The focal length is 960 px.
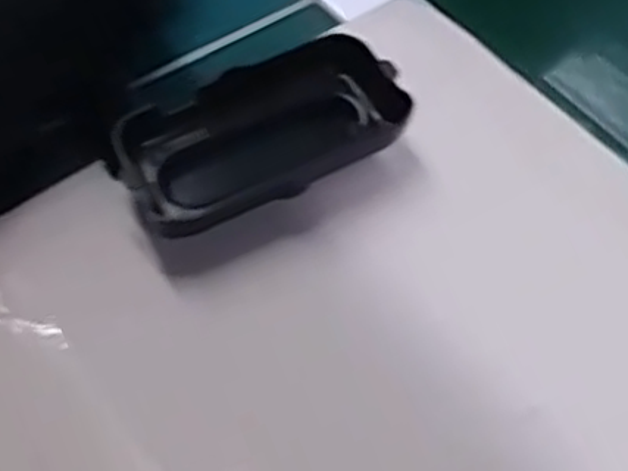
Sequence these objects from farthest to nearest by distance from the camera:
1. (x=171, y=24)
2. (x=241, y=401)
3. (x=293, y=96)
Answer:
(x=171, y=24)
(x=293, y=96)
(x=241, y=401)

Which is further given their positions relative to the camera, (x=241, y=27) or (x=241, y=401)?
(x=241, y=27)

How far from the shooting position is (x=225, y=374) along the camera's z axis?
34.7 centimetres

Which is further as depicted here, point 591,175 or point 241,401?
point 591,175

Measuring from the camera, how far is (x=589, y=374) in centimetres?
35.0

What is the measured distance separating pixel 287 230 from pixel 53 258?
88mm

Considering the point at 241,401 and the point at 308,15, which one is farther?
the point at 308,15

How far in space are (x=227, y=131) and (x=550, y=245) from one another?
0.436ft

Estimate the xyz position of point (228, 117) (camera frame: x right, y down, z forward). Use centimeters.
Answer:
(-3.4, -4.6, 37.7)

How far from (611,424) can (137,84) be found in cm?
23.0

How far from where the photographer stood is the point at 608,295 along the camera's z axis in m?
0.364

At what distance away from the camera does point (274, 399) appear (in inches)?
13.47

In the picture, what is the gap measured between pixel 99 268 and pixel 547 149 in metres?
0.181

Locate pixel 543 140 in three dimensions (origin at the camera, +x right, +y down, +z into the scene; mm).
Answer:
(91, -38, 388)

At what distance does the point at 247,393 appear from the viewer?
0.342m

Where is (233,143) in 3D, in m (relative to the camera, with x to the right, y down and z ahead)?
(-0.032, -0.036, 0.380)

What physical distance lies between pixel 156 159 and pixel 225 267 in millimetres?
51

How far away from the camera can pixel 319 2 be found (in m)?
0.444

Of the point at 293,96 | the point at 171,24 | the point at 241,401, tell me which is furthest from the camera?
the point at 171,24

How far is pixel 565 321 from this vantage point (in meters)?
0.360

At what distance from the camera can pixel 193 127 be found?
37.4 cm

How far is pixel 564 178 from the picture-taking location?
1.259 feet
